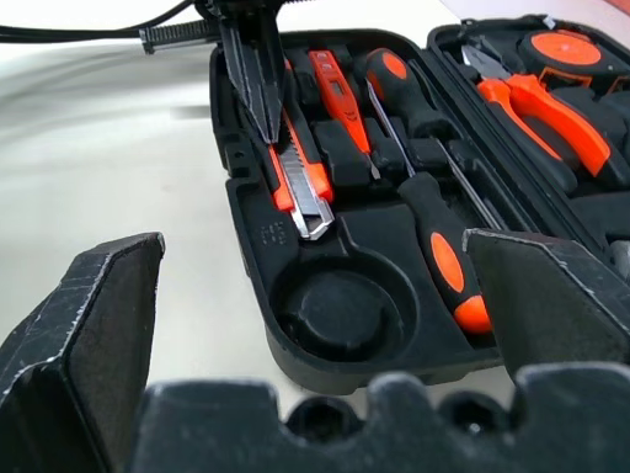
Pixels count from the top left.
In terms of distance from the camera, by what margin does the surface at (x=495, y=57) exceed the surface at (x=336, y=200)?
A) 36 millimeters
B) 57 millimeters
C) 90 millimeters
C

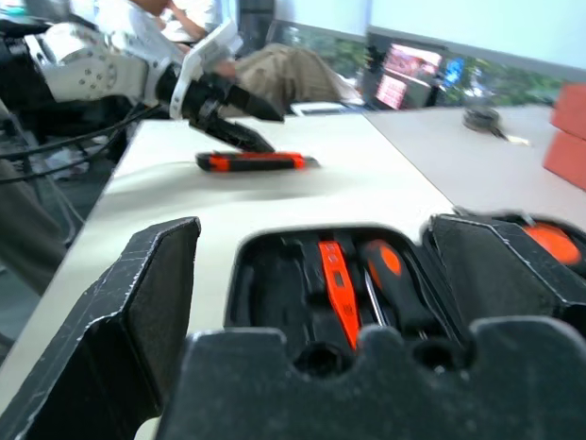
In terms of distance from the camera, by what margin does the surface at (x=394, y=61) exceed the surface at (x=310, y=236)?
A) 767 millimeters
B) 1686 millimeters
A

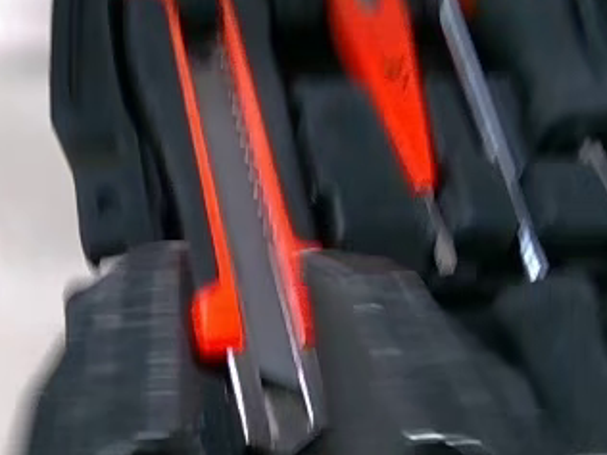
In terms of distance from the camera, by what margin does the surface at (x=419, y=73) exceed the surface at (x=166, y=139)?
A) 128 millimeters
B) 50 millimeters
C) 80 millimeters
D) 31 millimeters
D

